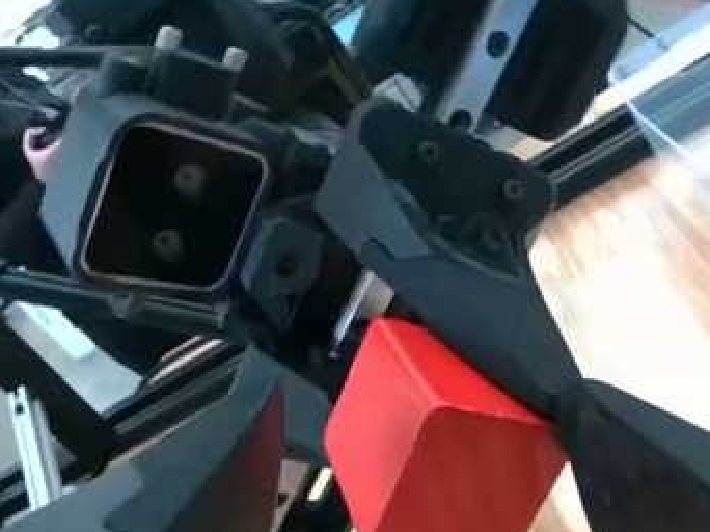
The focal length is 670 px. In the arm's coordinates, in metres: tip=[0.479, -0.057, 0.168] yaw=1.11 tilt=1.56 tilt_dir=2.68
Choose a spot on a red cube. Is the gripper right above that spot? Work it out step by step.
Red cube: at (437, 441)
Where the gripper would land: (433, 401)
Gap right in the picture ≈ -0.002 m
Gap up in the picture ≈ -0.005 m
Picture right, in the arm's axes = (cos(yaw), sin(yaw)) = (cos(1.11), sin(1.11)) = (0.445, 0.896)
Picture up, in the arm's axes = (-sin(yaw), cos(yaw)) = (-0.896, 0.445)
Move = gap right · picture right + gap up · picture up = -0.002 · (0.445, 0.896) + (-0.005) · (-0.896, 0.445) = (0.004, -0.004) m
New position = tip + move = (0.479, -0.057) + (0.004, -0.004) = (0.483, -0.061) m
Distance to move = √(0.004² + (-0.004)²) = 0.006 m
Lined up (within 0.02 m)? 0.006 < 0.02, so yes
